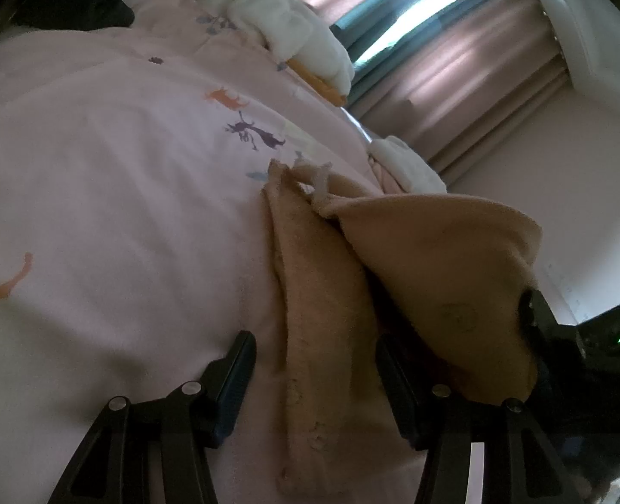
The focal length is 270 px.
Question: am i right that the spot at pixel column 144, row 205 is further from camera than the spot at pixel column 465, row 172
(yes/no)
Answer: No.

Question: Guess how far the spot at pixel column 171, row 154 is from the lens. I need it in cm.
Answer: 15.0

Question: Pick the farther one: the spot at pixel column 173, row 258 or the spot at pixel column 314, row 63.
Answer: spot at pixel column 314, row 63

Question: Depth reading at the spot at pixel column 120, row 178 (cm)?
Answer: 10.7

